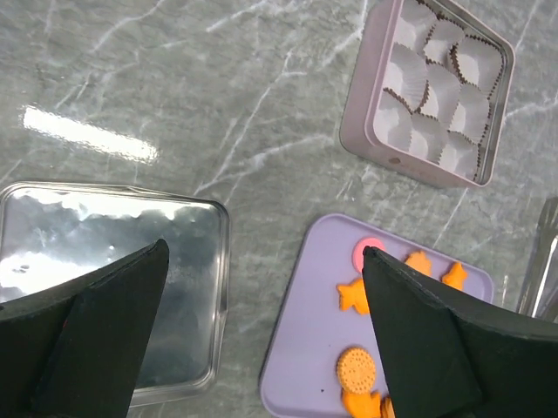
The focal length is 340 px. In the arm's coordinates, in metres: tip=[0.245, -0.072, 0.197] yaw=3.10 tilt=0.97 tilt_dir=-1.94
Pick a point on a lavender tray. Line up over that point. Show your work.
Lavender tray: at (299, 385)
Going straight down, the gripper lands at: (188, 231)
Error right in the picture ≈ 0.119 m
Error up in the picture ≈ -0.168 m
Picture right, in the arm's axes = (cos(yaw), sin(yaw)) = (cos(3.10), sin(3.10)) = (-0.999, 0.042)
Picture up, in the arm's axes = (-sin(yaw), cos(yaw)) = (-0.042, -0.999)
Move = error right · picture right + error up · picture up = 0.119 · (-0.999, 0.042) + (-0.168) · (-0.042, -0.999) = (-0.112, 0.173) m
New position = tip + move = (0.245, -0.072) + (-0.112, 0.173) = (0.133, 0.101) m
Distance to move = √((-0.112)² + 0.173²) = 0.206 m
Already lined up (within 0.02 m)? 0.206 ≥ 0.02, so no
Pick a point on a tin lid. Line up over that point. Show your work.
Tin lid: at (71, 230)
Going straight down, the gripper lands at: (188, 231)
Error right in the picture ≈ -0.096 m
Error up in the picture ≈ 0.001 m
Picture right, in the arm's axes = (cos(yaw), sin(yaw)) = (cos(3.10), sin(3.10)) = (-0.999, 0.042)
Picture up, in the arm's axes = (-sin(yaw), cos(yaw)) = (-0.042, -0.999)
Move = error right · picture right + error up · picture up = -0.096 · (-0.999, 0.042) + 0.001 · (-0.042, -0.999) = (0.096, -0.005) m
New position = tip + move = (0.245, -0.072) + (0.096, -0.005) = (0.341, -0.077) m
Distance to move = √(0.096² + (-0.005)²) = 0.096 m
Already lined up (within 0.02 m)? 0.096 ≥ 0.02, so no
